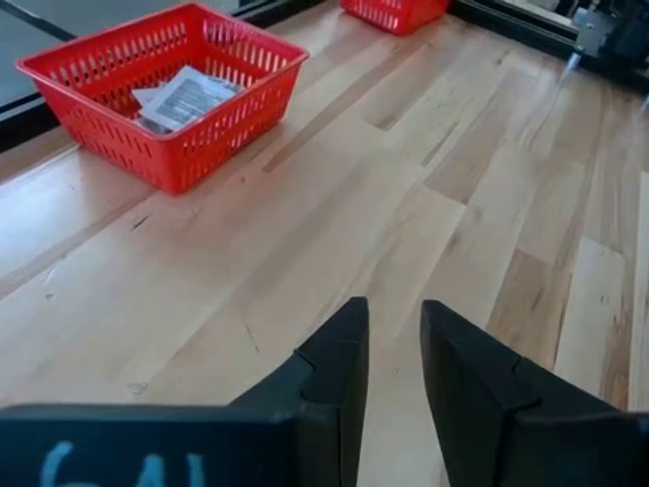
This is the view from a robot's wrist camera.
(1) The red bin @ (87, 73) is on the left or the right of the end effector? Tell me briefly.
Solution: Left.
(2) how far ahead of the gripper tips is the red bin @ (87, 73) along its axis
Answer in mm. Answer in a sentence.
Solution: That'd be 217 millimetres.
